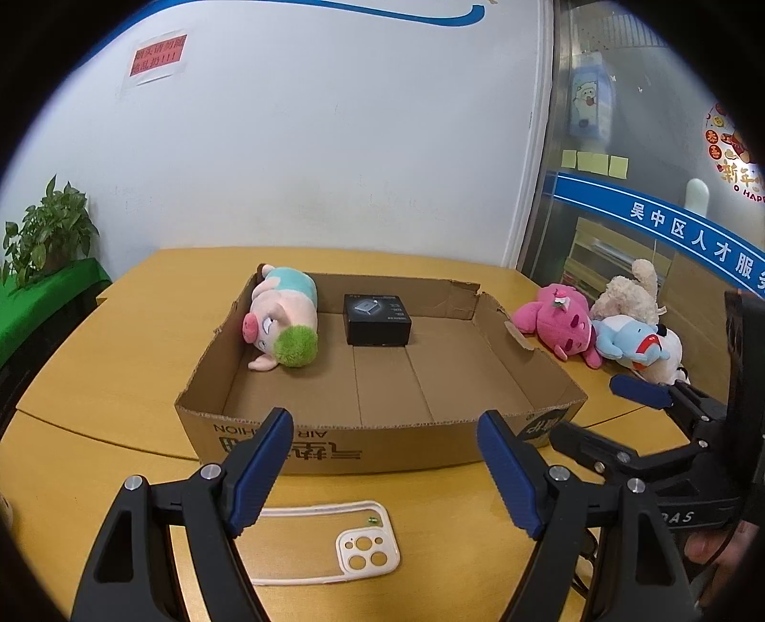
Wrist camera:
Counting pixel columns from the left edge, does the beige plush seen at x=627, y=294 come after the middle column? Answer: yes
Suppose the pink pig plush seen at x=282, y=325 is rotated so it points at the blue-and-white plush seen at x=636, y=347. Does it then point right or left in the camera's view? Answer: right
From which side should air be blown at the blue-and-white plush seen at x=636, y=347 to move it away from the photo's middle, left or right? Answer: left
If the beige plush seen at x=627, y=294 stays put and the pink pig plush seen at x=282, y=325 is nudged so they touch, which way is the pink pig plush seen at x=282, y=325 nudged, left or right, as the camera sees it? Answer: right
